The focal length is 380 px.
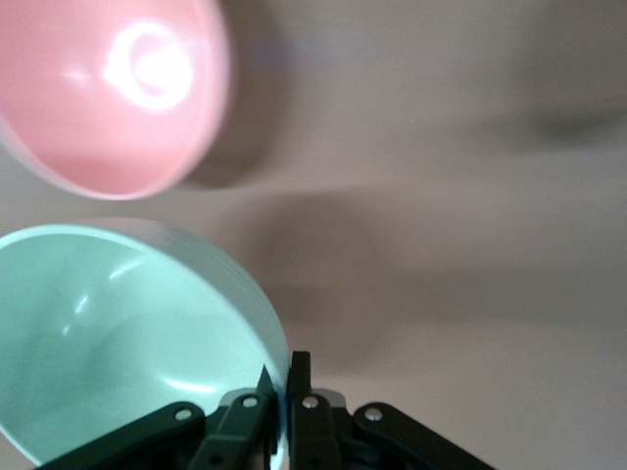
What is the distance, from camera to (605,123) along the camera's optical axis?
188 millimetres

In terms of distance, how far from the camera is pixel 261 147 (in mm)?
226

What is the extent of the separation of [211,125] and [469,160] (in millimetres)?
137

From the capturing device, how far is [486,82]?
192mm

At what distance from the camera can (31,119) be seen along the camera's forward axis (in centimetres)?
20.4

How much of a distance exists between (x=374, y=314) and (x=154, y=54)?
0.204 meters

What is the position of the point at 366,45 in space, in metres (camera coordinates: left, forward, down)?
(-0.027, 0.197, -0.100)

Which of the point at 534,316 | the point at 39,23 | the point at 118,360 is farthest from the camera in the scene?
the point at 534,316

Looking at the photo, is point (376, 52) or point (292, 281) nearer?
point (376, 52)

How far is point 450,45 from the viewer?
19.0cm

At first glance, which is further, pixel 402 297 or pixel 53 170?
pixel 402 297

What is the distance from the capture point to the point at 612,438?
0.809 feet

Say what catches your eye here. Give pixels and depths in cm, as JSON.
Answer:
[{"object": "pink bowl", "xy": [109, 88], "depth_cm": 22.0}]

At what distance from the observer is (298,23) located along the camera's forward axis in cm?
19.9

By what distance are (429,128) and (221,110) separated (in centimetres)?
11.9

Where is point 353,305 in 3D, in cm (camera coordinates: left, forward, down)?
(-2.4, 24.9, 4.5)

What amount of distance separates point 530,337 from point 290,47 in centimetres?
22.3

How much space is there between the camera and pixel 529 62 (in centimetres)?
18.6
